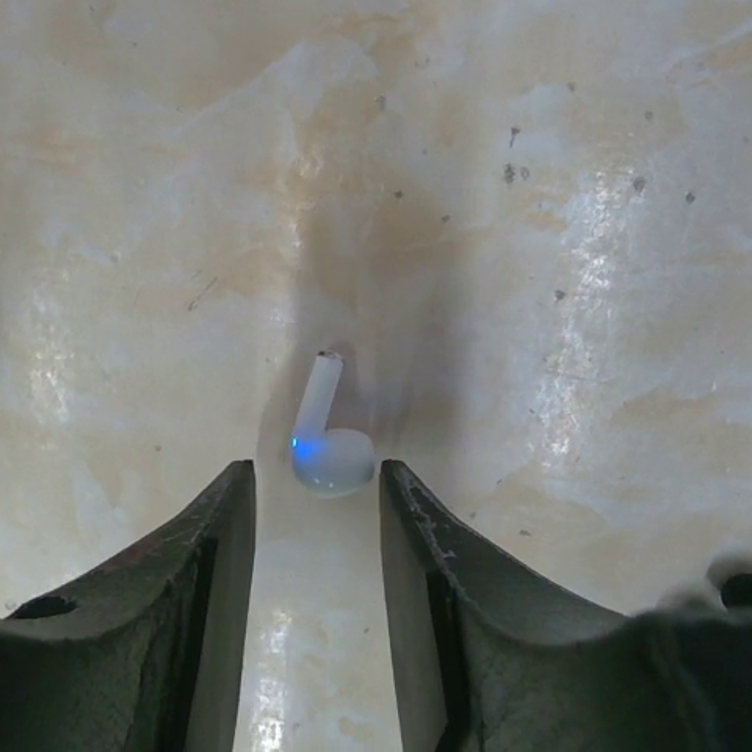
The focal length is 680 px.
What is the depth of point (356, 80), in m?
0.13
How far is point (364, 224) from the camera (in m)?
0.14
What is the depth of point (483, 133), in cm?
13.2
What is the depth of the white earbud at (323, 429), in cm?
15.1
